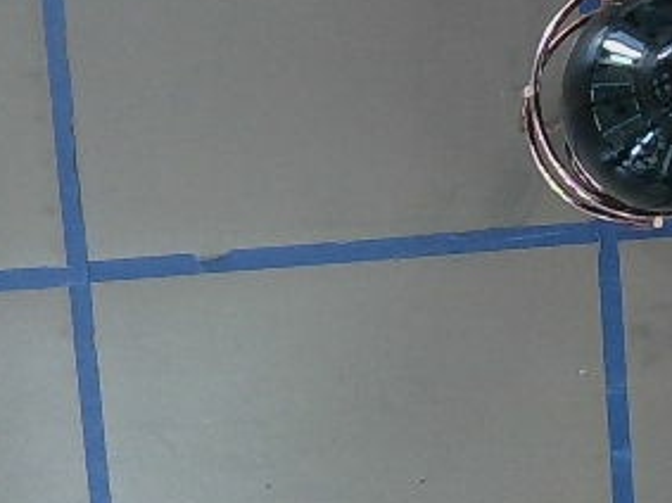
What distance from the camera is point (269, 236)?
511 millimetres

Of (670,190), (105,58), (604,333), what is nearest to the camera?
(670,190)

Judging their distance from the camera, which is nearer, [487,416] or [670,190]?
[670,190]

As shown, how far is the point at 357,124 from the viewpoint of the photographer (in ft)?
1.652

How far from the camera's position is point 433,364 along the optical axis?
1.643 ft

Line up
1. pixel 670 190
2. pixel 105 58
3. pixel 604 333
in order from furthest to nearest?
pixel 105 58
pixel 604 333
pixel 670 190

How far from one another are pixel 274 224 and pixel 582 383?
0.521 feet

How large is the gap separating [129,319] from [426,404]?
0.468 feet

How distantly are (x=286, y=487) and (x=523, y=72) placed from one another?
8.66 inches

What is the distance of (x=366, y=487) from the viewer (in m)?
0.507

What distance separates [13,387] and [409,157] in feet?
0.701

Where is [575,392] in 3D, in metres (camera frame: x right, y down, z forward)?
(0.109, 0.064, 0.491)

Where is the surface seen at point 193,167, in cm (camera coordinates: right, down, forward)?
(-6.4, -3.8, 51.6)

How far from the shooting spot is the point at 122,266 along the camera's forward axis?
0.522 metres

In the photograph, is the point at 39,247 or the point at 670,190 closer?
the point at 670,190

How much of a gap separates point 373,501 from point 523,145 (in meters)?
0.178

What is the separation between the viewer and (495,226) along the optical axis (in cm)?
49.5

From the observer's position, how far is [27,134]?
0.527 meters

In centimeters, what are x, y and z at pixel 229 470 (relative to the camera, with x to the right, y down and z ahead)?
(-4.9, 10.3, 51.7)

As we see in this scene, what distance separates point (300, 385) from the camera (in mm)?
511

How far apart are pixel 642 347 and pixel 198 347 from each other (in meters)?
0.204

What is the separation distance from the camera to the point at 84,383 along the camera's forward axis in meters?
0.526
